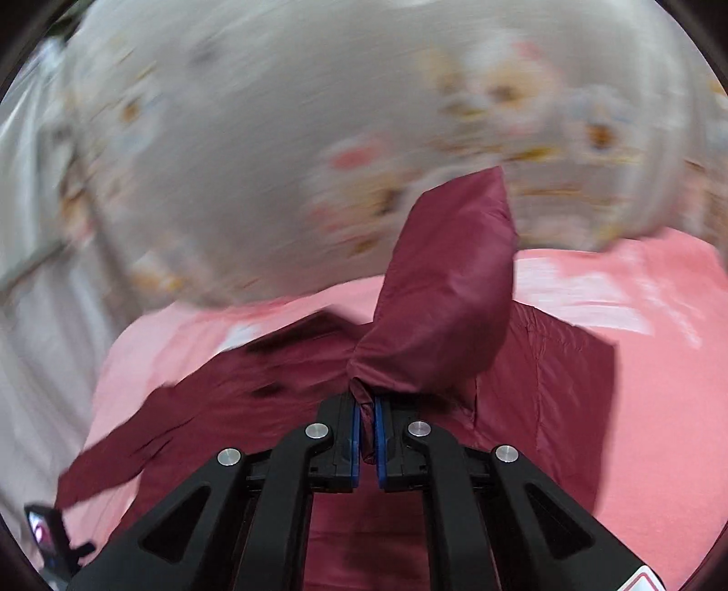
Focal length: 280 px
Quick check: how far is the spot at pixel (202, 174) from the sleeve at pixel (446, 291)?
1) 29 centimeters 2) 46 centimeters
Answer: 2
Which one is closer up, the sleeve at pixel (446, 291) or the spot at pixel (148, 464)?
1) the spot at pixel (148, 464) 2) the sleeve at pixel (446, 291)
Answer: 2
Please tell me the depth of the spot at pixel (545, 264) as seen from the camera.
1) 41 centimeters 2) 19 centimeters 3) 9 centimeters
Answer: 1
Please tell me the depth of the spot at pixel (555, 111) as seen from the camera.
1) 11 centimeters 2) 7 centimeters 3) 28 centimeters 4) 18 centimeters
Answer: 3
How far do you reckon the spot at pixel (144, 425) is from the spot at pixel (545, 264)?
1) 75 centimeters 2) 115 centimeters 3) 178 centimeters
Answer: 1
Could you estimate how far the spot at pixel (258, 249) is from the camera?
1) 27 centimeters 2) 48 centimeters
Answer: 2
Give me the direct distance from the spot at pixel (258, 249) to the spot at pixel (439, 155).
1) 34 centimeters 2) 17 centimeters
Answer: 1
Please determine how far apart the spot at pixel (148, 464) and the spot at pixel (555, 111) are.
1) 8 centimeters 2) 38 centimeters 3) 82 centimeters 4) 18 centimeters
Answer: 3
